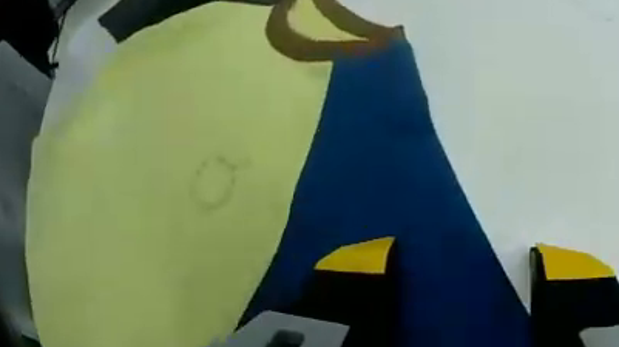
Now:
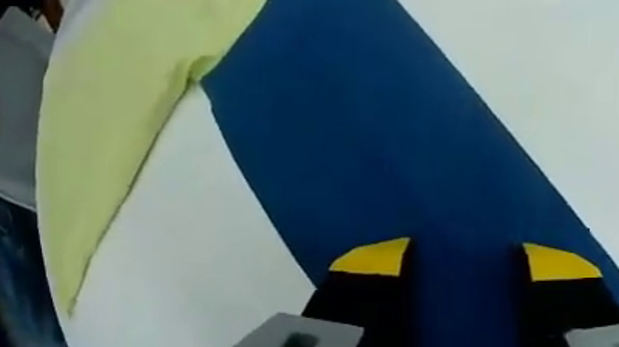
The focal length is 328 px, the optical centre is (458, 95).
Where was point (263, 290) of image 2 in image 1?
out of view
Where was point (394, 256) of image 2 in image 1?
on the gripper
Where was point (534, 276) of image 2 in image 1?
on the gripper
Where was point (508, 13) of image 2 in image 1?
out of view
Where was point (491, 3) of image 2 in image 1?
out of view
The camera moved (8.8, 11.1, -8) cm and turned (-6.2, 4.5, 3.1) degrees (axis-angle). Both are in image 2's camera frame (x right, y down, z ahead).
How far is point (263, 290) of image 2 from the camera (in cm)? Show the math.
Same point in image 1: out of view, so can't triangulate
Estimated depth ≈ 10.3 cm
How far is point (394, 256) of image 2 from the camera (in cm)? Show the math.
Same point in image 1: it moves with the camera, so can't triangulate
Estimated depth ≈ 9.6 cm
